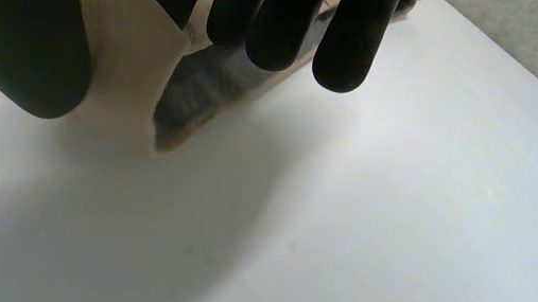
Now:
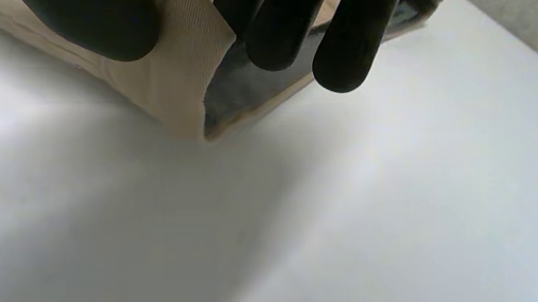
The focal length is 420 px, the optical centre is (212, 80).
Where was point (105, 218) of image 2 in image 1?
[52, 218]
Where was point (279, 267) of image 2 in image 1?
[242, 276]
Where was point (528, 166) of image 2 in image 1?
[506, 175]
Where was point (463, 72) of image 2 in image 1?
[443, 77]
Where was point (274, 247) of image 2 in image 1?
[238, 254]
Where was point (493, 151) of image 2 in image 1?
[471, 158]
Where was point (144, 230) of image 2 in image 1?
[95, 232]
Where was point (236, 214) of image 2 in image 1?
[198, 217]
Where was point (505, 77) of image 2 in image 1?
[485, 84]
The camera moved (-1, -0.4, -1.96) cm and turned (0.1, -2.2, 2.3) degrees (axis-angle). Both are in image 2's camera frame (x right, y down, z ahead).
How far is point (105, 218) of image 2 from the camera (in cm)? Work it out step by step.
Match in image 1: (52, 218)
Lens distortion: small
With the camera's turn undone = (52, 218) rotated by (-0.1, 2.2, -2.3) degrees = (76, 223)
Disparity in x = 76 - 105 = -29 px
Pixels from centre = 76 - 212 = -136 px
Depth = (focal length · move right - pixels from centre · move ahead) / disparity = (420 · (-1) - (-136) · (-1.96)) / (-29) = (-420 - 266.56) / (-29) = -686.56 / (-29) = 23.7 cm
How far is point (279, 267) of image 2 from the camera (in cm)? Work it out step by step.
Match in image 1: (242, 276)
Lens distortion: small
With the camera's turn undone = (242, 276) rotated by (-0.1, 2.2, -2.3) degrees = (266, 276)
Disparity in x = 266 - 279 = -13 px
Pixels from centre = 266 - 212 = 54 px
Depth = (focal length · move right - pixels from centre · move ahead) / disparity = (420 · (-1) - 54 · (-1.96)) / (-13) = (-420 - (-105.84)) / (-13) = -314.16 / (-13) = 24.2 cm
